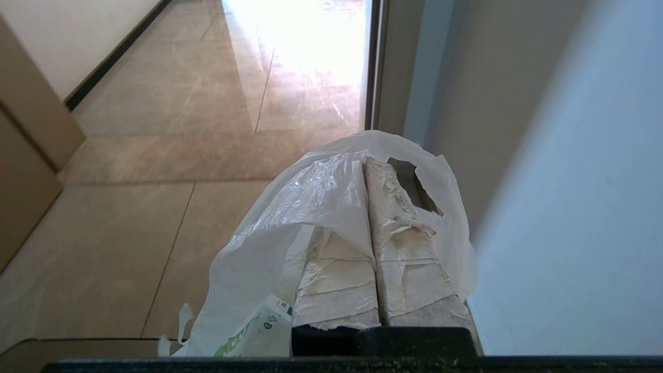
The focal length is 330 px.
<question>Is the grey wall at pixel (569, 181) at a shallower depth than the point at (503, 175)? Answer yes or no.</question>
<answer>Yes</answer>
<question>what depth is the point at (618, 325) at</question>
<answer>Approx. 337 millimetres</answer>
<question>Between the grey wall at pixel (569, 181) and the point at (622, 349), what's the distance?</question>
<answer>Approx. 181 millimetres</answer>
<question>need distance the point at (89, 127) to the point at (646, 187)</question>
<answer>Approx. 1537 millimetres</answer>
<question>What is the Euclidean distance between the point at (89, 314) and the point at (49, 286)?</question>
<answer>Approx. 150 millimetres</answer>
